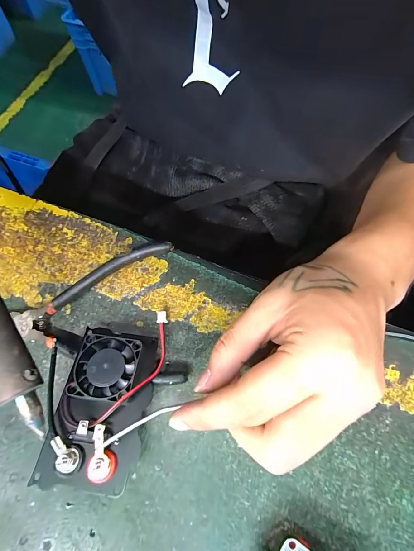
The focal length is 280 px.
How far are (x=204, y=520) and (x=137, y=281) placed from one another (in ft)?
0.54

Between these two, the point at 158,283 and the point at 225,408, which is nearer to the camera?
the point at 225,408

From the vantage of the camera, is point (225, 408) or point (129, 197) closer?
point (225, 408)

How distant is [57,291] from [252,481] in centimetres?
19.7

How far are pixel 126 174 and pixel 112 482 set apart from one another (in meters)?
0.35

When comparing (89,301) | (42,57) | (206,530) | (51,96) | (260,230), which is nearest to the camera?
(206,530)

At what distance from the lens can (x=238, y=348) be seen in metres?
0.15

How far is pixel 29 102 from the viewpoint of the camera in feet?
4.25

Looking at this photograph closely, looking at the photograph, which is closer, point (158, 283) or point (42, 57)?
point (158, 283)

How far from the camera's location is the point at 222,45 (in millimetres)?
233

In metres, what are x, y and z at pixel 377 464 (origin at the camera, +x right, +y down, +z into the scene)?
(0.110, 0.122, 0.183)

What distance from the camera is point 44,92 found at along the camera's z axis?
132.9cm

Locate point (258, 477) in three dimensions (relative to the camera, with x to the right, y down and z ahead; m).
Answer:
(0.033, 0.130, 0.182)

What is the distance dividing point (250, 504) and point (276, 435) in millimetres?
85

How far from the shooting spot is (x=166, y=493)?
17.8 centimetres

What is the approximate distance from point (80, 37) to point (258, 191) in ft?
4.36

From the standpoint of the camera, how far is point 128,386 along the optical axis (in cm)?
17.8

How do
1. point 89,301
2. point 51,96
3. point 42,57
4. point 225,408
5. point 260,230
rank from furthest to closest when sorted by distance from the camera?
point 42,57 → point 51,96 → point 260,230 → point 89,301 → point 225,408

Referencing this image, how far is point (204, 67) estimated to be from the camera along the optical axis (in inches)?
9.47

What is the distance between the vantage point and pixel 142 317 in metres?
0.22

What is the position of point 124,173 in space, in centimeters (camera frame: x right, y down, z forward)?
(-11.3, -14.0, 38.8)

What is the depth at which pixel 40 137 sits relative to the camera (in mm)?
1229
